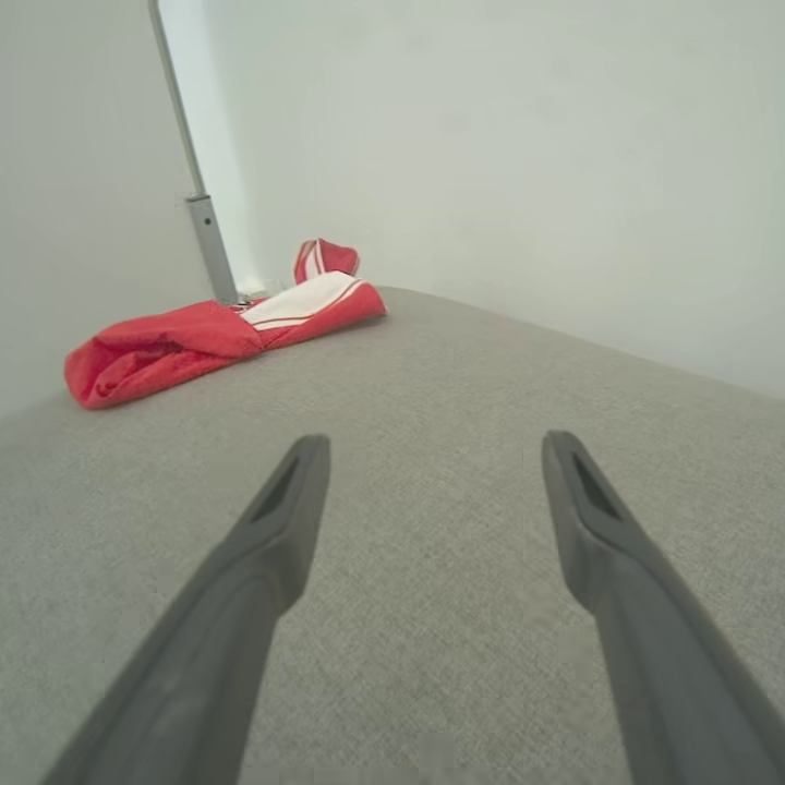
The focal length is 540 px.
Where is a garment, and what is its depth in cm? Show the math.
Position in the image: (213, 334)
Opposite edges: (65, 373), (354, 276)
Size in pixels = √((354 - 65)² + (373 - 276)²) = 305 px
Real size ≈ 24.9 cm
Distance from the camera = focal length × real size / size in pixels = 540 × 24.9 / 305 = 44.1 cm
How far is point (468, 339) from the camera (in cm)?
45.1
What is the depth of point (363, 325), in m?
0.487
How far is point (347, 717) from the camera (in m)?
0.192
